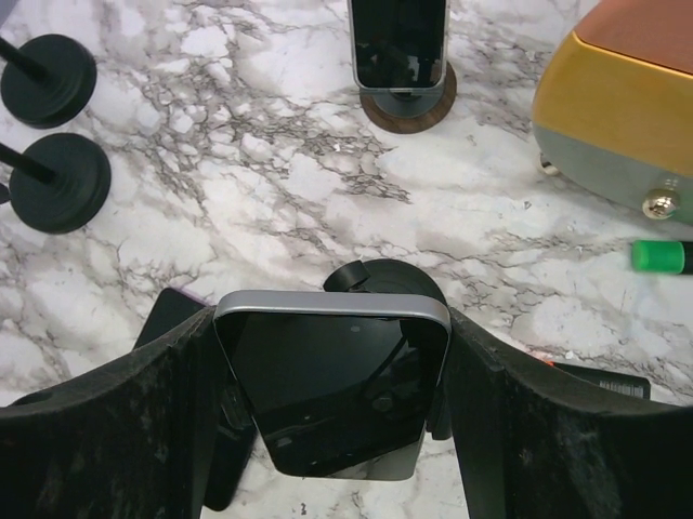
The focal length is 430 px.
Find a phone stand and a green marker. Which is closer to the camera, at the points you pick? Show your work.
Phone stand: pixel (49, 76), depth: about 46.9 cm
Green marker: pixel (653, 256), depth: about 33.8 cm
Depths: 33.8 < 46.9
Closer to the camera: green marker
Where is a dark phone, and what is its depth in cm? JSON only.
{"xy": [174, 307], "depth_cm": 40.2}
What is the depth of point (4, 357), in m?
0.43
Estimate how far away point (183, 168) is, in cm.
43.9
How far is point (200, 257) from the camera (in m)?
0.42
